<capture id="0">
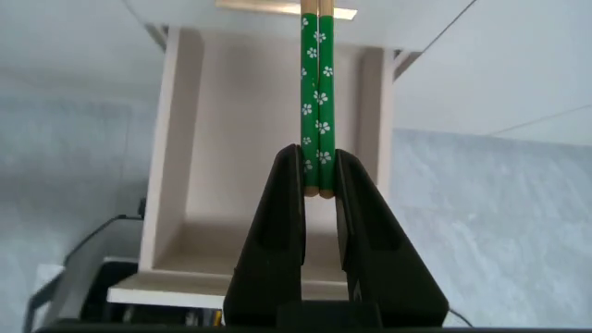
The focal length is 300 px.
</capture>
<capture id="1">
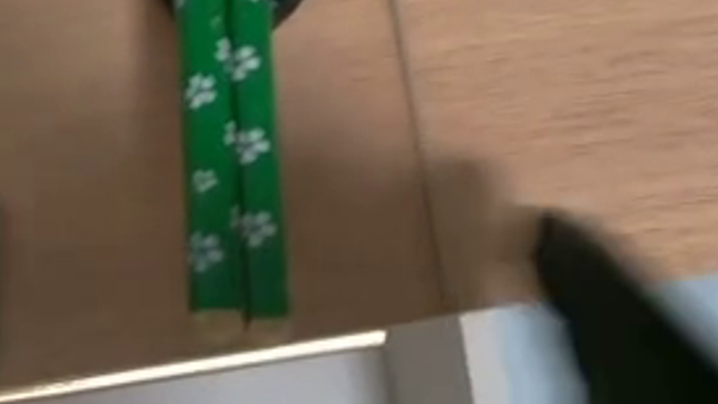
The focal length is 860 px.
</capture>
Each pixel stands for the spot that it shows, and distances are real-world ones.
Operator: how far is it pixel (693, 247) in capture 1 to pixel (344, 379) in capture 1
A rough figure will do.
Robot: 42 centimetres.
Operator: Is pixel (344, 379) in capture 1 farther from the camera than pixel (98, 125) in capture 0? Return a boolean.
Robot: False
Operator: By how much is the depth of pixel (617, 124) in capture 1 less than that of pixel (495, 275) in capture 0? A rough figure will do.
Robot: 84 centimetres.
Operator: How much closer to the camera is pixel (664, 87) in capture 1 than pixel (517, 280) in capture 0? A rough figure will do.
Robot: 85 centimetres.
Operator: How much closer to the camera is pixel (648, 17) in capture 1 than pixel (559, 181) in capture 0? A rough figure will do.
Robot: 83 centimetres.
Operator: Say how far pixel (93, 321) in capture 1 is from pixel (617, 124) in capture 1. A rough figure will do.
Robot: 9 centimetres.
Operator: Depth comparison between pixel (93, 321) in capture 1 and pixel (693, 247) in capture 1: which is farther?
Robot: Pixel (693, 247) in capture 1.
